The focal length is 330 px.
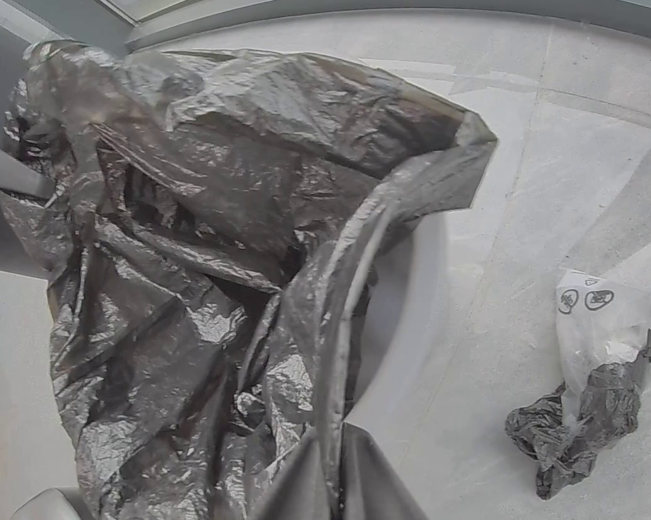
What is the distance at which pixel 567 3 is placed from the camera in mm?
278

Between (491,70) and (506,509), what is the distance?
484 millimetres

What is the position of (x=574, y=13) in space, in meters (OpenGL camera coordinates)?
(0.312, 0.309, -0.285)

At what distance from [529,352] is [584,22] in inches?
16.23

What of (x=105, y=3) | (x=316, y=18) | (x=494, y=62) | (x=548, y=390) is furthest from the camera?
(x=105, y=3)

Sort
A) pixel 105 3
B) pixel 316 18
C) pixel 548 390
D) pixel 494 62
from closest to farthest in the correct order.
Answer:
1. pixel 548 390
2. pixel 494 62
3. pixel 316 18
4. pixel 105 3

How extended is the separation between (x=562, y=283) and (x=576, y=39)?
12.23 inches

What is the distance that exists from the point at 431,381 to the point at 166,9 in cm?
108.7

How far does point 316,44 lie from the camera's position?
486mm

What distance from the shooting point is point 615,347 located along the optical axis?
0.587 ft

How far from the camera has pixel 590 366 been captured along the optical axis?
192 mm

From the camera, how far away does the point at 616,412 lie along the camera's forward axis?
16.1 cm

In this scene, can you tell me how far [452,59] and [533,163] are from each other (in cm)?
18.0

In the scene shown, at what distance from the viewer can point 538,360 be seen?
0.876 ft

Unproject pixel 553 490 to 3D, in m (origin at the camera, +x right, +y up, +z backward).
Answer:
(0.191, -0.196, -0.208)

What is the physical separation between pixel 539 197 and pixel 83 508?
555 millimetres

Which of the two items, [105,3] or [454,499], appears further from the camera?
[105,3]

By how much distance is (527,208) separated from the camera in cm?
29.8

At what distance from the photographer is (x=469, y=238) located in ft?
1.053

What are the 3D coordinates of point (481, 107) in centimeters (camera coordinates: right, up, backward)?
(18.1, 17.7, -33.9)

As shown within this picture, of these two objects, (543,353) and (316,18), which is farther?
(316,18)

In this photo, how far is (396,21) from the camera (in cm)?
42.0

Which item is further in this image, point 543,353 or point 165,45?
point 165,45
